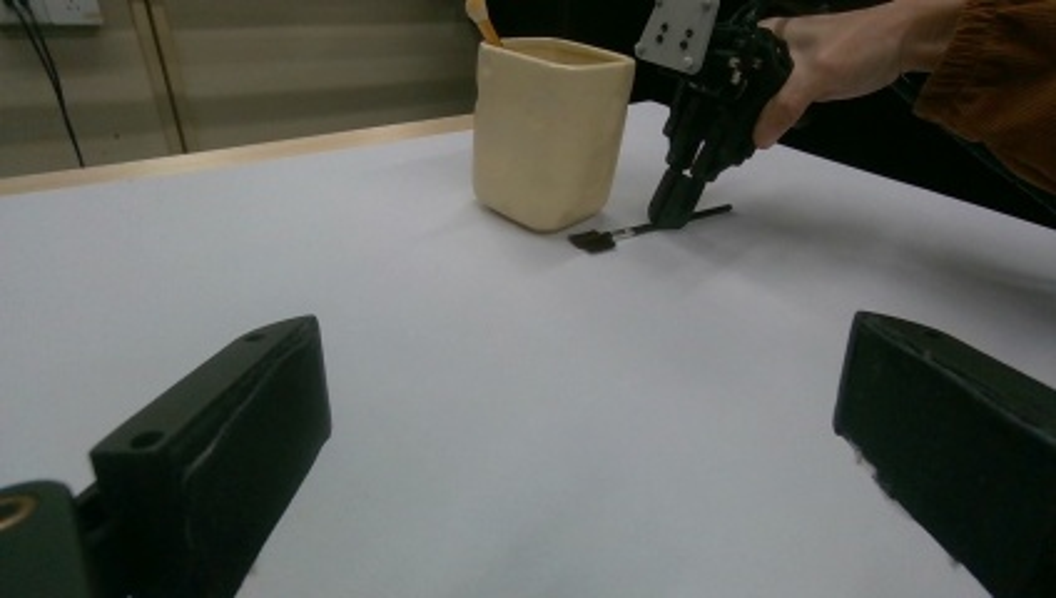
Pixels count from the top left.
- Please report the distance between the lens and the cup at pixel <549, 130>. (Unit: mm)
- about 327 millimeters
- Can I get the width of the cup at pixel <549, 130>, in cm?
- about 9.8 centimeters
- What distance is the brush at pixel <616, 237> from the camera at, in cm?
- about 38.0 centimeters
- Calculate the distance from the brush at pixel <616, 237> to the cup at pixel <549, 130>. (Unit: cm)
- about 9.4 centimeters
